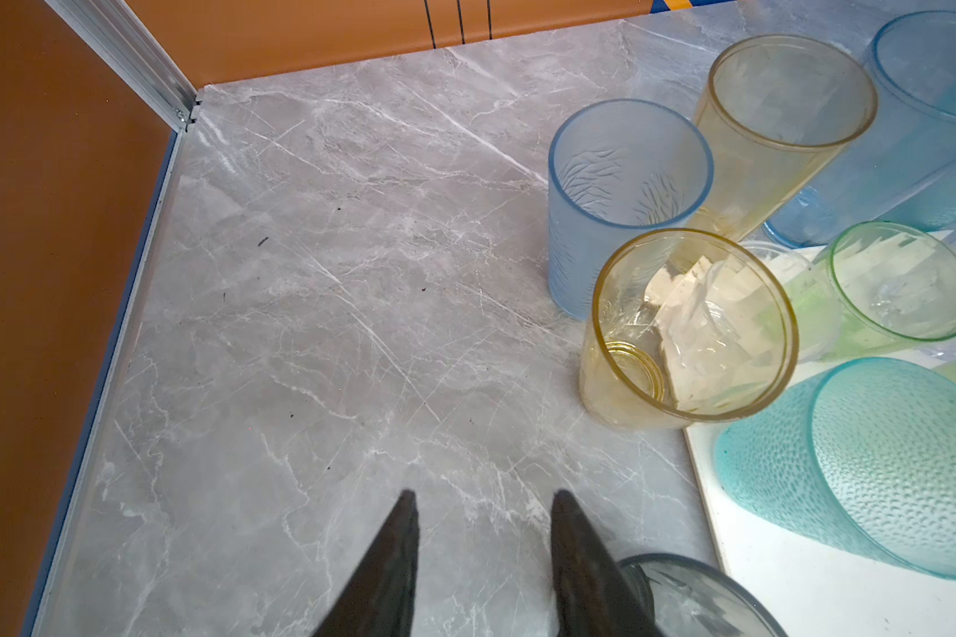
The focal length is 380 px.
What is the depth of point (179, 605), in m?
0.262
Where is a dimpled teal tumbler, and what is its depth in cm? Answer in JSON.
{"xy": [820, 473], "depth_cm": 15.7}
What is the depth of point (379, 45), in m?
0.486
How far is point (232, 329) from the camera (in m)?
0.341
